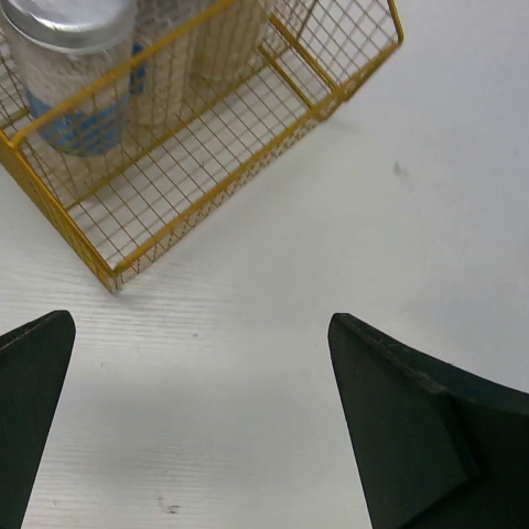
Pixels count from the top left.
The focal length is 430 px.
How far forward until the jaws are level with the basket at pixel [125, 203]? Use a full sentence. Measured along the approach axis, the fingertips are short of the basket by 7.2 inches.
How far is it, along the gripper's heading, from the fingertips to the silver-lidded jar at pixel [68, 43]? Use a full sentence. Only counting the approach direction, the silver-lidded jar at pixel [68, 43] is forward of the fingertip plane by 4.1 inches.
How far ahead along the tool axis is the blue label at pixel [75, 132] from the TCP? Use a full sentence. Along the tool axis, the blue label at pixel [75, 132] sits beyond the tool tip by 5.0 inches.
